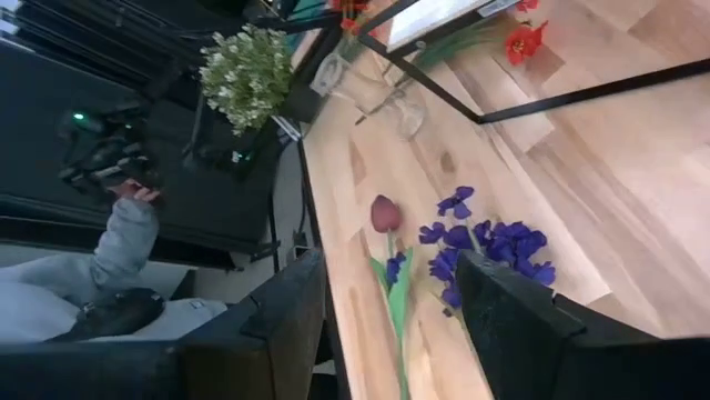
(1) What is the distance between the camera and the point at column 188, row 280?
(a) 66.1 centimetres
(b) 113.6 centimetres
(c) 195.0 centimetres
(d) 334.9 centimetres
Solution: d
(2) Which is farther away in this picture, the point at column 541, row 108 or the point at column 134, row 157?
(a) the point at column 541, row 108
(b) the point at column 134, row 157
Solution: b
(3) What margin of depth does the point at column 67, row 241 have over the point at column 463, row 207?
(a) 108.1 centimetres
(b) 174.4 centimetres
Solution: b
